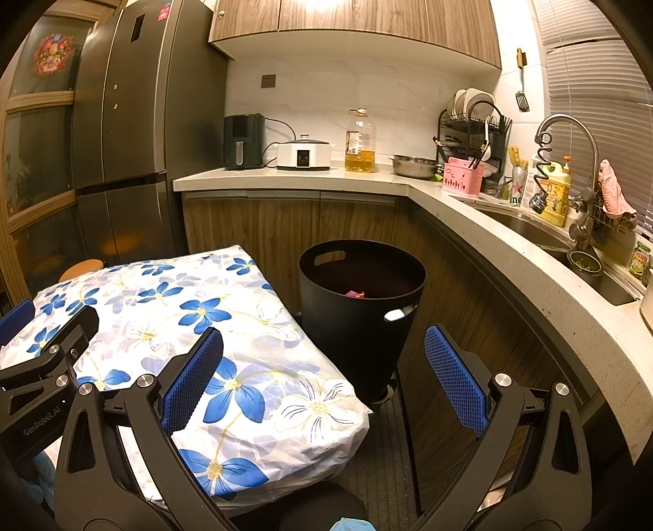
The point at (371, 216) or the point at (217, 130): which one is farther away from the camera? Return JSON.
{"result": "point at (217, 130)"}
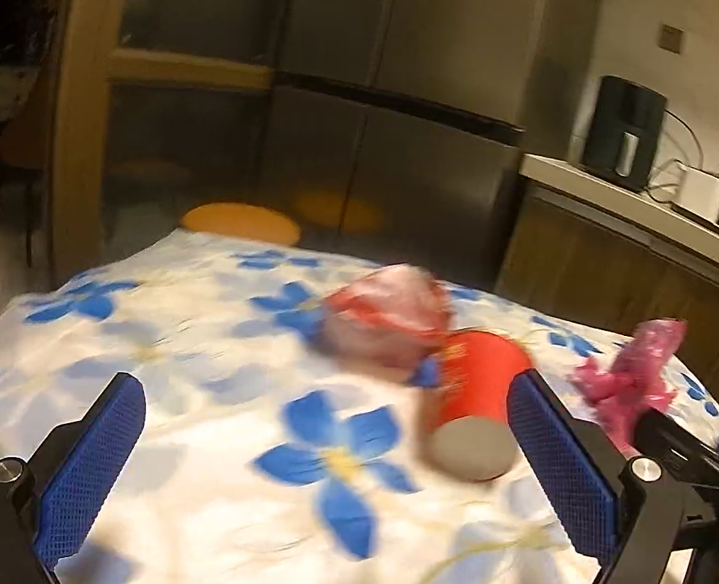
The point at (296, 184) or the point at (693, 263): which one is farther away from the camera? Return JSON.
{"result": "point at (296, 184)"}
